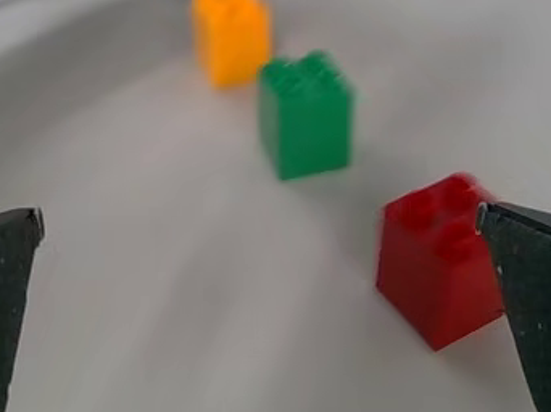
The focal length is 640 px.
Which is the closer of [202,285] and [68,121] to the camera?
[202,285]

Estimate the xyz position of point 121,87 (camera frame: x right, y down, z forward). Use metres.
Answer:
(-0.080, -0.061, 0.319)

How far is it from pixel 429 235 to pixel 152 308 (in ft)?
0.305

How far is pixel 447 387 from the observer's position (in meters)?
0.189

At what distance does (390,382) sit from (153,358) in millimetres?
72

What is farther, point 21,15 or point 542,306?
point 21,15

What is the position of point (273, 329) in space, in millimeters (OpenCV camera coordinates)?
(-1, 39, 205)

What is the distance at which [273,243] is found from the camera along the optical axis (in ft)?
0.771

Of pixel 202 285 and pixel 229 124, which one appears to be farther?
pixel 229 124

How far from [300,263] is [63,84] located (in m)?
0.175

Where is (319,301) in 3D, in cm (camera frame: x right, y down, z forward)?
(1.4, 3.2, 21.4)

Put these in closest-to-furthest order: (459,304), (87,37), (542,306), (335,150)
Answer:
(542,306) < (459,304) < (335,150) < (87,37)

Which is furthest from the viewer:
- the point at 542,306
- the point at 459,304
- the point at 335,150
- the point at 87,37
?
the point at 87,37

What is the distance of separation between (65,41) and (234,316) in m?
0.227

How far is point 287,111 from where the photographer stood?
0.241m

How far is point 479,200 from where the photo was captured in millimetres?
194

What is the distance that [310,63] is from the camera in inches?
10.01

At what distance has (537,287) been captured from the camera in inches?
3.50

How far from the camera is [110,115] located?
0.302 metres

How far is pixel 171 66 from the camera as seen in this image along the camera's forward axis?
0.333m

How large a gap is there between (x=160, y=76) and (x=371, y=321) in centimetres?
18.3

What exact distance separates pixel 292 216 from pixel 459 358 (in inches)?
3.20

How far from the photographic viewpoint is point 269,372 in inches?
7.62
